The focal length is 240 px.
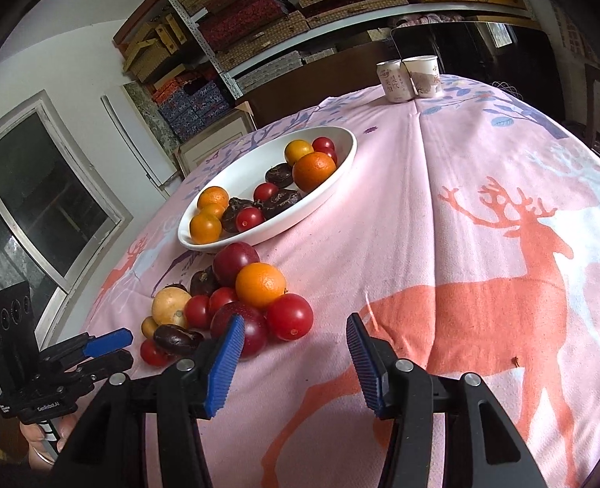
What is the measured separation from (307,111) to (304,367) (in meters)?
0.642

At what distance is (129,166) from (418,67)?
158.6 centimetres

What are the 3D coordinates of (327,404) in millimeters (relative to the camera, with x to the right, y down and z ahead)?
(15, 82, 104)

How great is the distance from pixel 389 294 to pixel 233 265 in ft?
0.391

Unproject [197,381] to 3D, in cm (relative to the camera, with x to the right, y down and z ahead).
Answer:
(-3.6, 4.7, 6.9)

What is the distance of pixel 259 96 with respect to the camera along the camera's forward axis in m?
1.181

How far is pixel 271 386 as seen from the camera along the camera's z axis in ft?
0.413

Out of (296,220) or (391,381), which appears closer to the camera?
(391,381)

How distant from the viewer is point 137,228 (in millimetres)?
1250

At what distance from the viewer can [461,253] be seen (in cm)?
13.2

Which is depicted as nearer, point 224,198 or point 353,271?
point 353,271

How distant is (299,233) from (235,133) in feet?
4.250

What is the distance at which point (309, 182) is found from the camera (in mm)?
230

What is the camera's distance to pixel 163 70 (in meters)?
1.181

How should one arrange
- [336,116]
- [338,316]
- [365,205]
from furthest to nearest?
[336,116] → [365,205] → [338,316]

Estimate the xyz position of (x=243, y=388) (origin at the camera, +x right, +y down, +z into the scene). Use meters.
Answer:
(-0.036, 0.092, 0.132)

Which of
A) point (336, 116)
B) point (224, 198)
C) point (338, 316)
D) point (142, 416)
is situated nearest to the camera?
point (142, 416)

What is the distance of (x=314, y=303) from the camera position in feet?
0.529

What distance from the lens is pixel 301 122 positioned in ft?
1.832

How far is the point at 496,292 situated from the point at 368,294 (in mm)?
82

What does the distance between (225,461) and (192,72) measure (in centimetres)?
205.4

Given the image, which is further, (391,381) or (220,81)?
(220,81)

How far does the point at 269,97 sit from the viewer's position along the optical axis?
1172 millimetres
